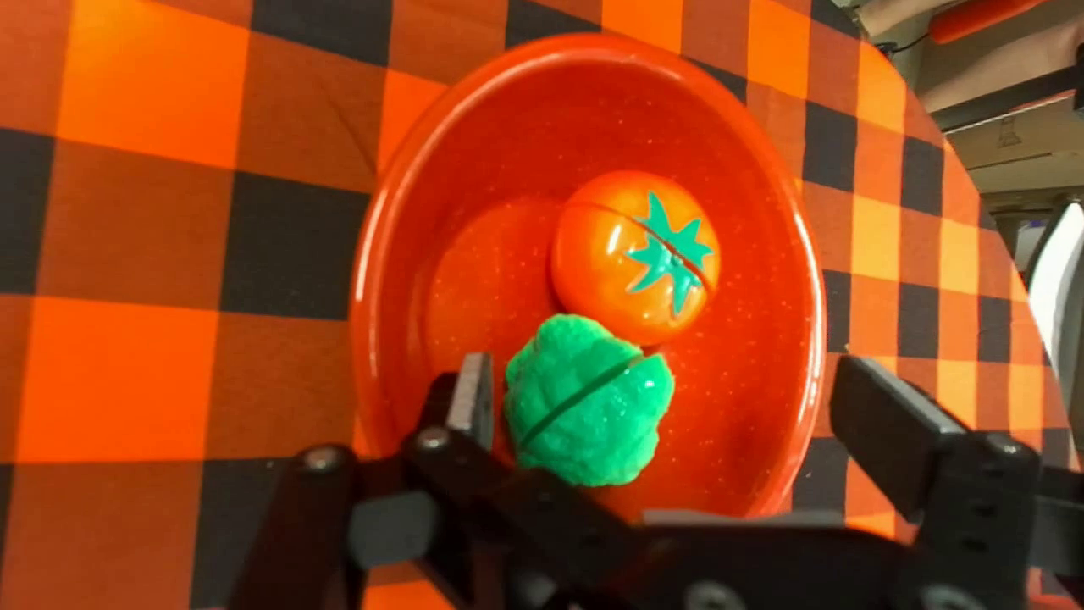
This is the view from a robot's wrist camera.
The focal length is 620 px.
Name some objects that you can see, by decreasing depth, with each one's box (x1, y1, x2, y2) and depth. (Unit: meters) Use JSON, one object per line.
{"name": "red bowl", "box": [351, 35, 825, 519], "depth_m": 0.209}
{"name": "toy tomato", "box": [550, 171, 719, 345], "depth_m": 0.192}
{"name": "checkered tablecloth", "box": [0, 0, 1070, 610], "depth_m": 0.176}
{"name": "green toy vegetable", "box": [505, 314, 674, 486], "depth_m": 0.173}

